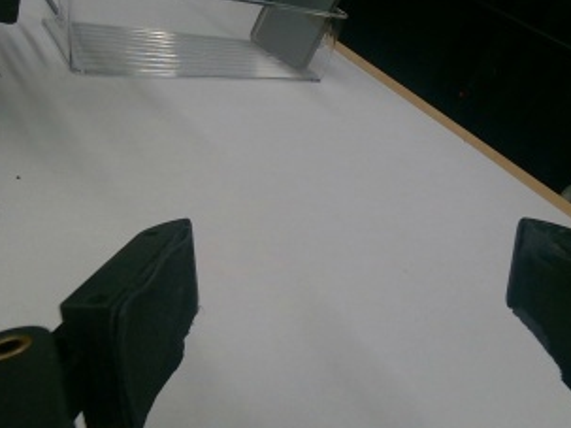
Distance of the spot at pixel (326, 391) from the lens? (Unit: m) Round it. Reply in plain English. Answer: Relative to the camera, the spot at pixel (326, 391) sits at a depth of 0.18m.
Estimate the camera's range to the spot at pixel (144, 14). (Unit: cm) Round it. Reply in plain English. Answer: From where the picture was taken, the spot at pixel (144, 14) is about 33cm away.
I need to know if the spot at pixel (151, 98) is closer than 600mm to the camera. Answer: yes
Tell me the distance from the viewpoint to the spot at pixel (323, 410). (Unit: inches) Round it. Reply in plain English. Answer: The camera sees the spot at pixel (323, 410) at a depth of 7in.
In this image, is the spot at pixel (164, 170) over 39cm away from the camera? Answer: no
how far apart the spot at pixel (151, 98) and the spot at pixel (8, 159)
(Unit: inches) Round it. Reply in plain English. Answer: The spot at pixel (8, 159) lies at a distance from the spot at pixel (151, 98) of about 5in.
